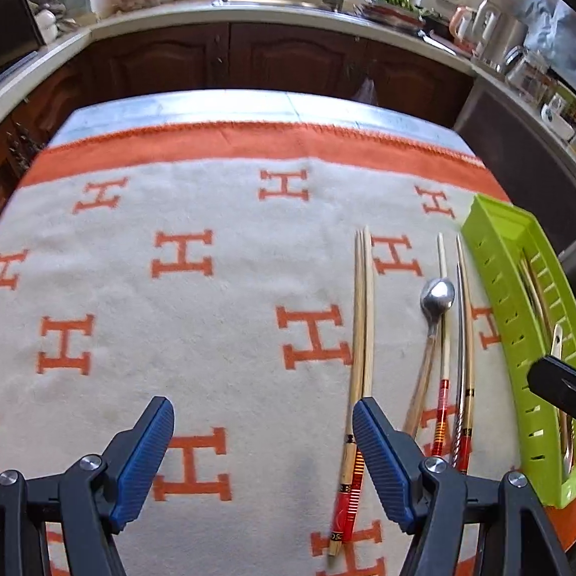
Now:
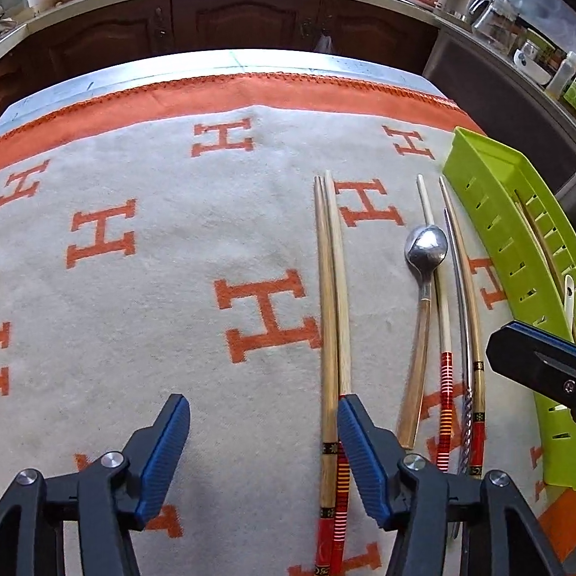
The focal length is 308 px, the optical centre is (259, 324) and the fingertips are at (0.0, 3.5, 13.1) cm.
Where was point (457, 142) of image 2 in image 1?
[475, 207]
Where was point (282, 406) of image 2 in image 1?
[319, 405]
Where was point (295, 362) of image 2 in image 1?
[331, 374]
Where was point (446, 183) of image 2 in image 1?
[462, 241]
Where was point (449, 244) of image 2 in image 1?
[457, 294]
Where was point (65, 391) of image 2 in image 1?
[146, 377]
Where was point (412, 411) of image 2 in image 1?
[414, 421]
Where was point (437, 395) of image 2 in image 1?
[434, 411]
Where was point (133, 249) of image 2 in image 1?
[211, 271]
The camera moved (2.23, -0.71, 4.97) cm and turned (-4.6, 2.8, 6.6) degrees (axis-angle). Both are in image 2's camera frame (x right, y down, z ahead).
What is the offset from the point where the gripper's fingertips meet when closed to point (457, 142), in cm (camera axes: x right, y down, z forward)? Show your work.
Match in image 1: (475, 207)
Lens distortion: too large to triangulate
Depth ≈ 18.4 cm
Right of the camera ≈ 16.7 cm
Down from the camera ≈ -15.2 cm
From the fingertips = (right, down, depth) - fingertips = (16.7, -15.2, 18.4) - (0.0, 3.5, 13.1) = (16.7, -18.7, 5.3) cm
Between the fingers? no
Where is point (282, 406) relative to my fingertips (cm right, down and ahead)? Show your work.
Match in image 1: (319, 405)
Lens distortion: small
Without the rotation = (319, 405) rotated by (4.6, -2.8, -6.6) degrees = (310, 372)
Parallax in y = 372 - 406 = -34 px
Pixels from centre = 372 - 324 = 48 px
Depth = (focal length * move down - pixels from centre * move ahead) / parallax = (308 * (-0.71) - 48 * 4.97) / (-34) = (-218.68 - 238.56) / (-34) = -457.24 / (-34) = 13.4 cm
Right of the camera = (x - centre x) * depth / focal length = (282 - 259) * 13.4 / 308 = 1.0 cm
Down from the camera = (y - centre y) * depth / focal length = (406 - 324) * 13.4 / 308 = 3.6 cm
From the fingertips = (right, down, depth) - fingertips = (1.0, 3.6, 13.4) - (0.0, 3.5, 13.1) = (1.0, 0.1, 0.3) cm
Between the fingers? yes
